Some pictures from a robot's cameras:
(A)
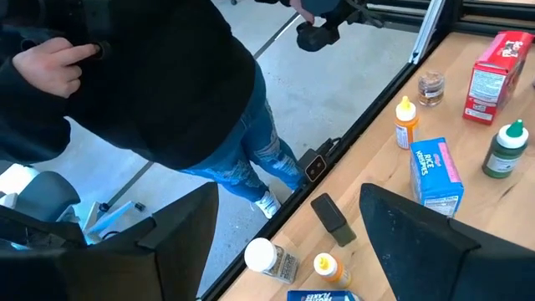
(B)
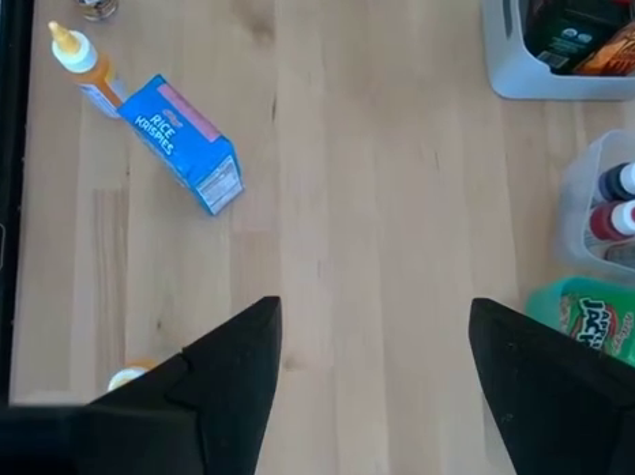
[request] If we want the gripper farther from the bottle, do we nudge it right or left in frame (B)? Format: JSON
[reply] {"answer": "right"}
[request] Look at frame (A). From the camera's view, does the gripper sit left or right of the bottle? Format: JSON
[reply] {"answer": "left"}
